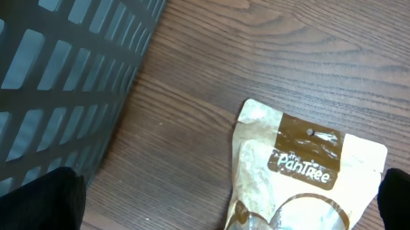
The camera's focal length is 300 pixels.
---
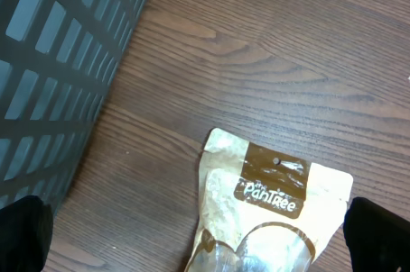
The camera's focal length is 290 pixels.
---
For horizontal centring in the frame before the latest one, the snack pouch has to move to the left.
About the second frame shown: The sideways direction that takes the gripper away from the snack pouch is left.
